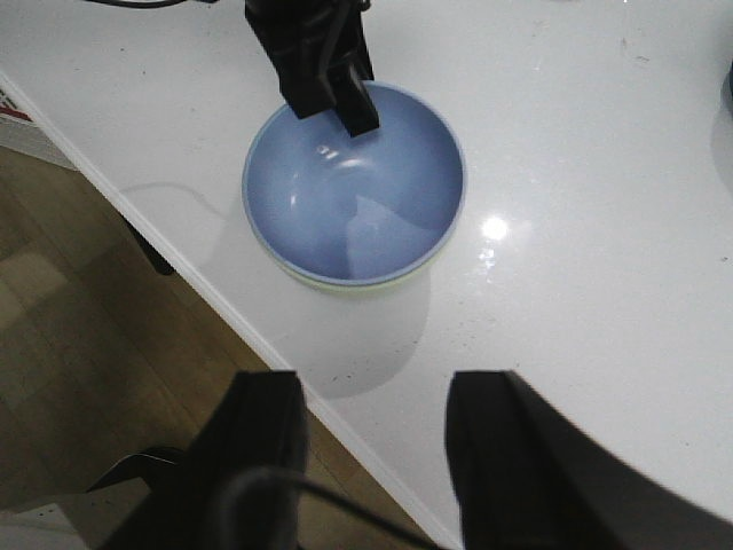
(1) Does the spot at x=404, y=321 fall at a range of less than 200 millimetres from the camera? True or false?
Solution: False.
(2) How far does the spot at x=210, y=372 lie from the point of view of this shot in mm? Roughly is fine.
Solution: 1177
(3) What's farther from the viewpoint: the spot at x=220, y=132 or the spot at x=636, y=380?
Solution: spot at x=220, y=132
